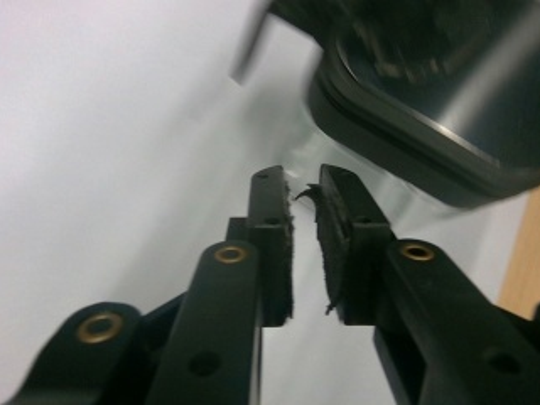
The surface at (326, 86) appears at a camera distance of 4 in.
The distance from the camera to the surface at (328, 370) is 6 in.
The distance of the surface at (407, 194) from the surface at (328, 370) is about 4 in.
